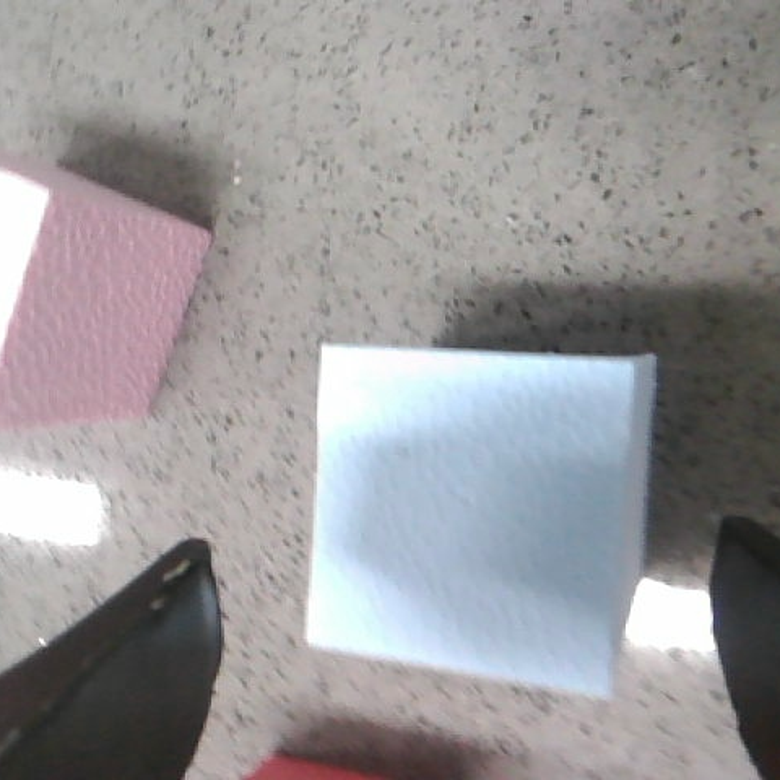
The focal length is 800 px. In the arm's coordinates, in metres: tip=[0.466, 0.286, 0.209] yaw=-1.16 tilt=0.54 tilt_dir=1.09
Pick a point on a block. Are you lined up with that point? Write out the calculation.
Block: pixel (483, 478)
Going straight down, the gripper lands at: (530, 559)
Offset right in the picture ~ -0.008 m
Offset up in the picture ~ 0.013 m
Picture right, in the arm's axes = (cos(yaw), sin(yaw)) = (cos(-1.16), sin(-1.16)) = (0.399, -0.917)
Picture up, in the arm's axes = (-sin(yaw), cos(yaw)) = (0.917, 0.399)
Move = offset right * picture right + offset up * picture up = -0.008 * (0.399, -0.917) + 0.013 * (0.917, 0.399) = (0.009, 0.013) m
Goal = tip + move = (0.466, 0.286) + (0.009, 0.013) = (0.475, 0.299) m
Distance to move = sqrt(0.009**2 + 0.013**2) = 0.016 m
Lined up (within 0.02 m)? 0.016 < 0.02, so yes
